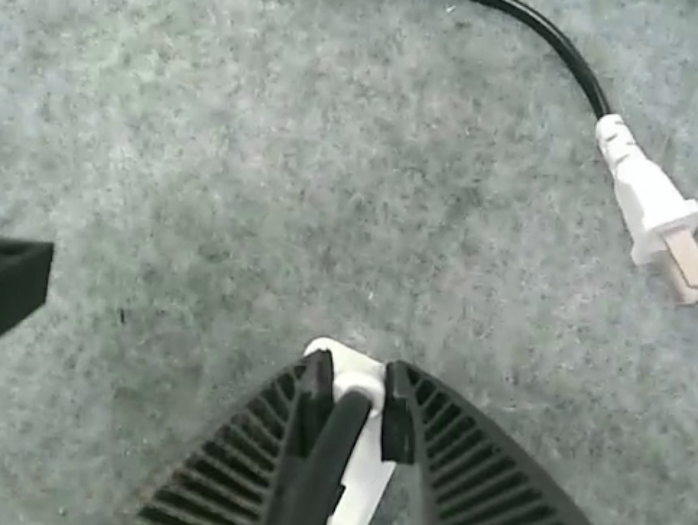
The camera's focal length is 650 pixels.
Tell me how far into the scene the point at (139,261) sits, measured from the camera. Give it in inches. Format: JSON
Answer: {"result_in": 7}
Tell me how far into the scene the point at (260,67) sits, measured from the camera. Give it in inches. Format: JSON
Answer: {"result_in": 7}
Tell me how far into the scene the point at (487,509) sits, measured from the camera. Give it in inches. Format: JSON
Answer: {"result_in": 3}
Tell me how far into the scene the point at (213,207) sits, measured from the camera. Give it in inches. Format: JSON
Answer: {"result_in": 7}
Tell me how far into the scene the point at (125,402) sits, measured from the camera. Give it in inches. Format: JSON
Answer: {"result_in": 7}
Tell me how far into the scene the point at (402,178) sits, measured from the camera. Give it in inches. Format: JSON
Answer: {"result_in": 7}
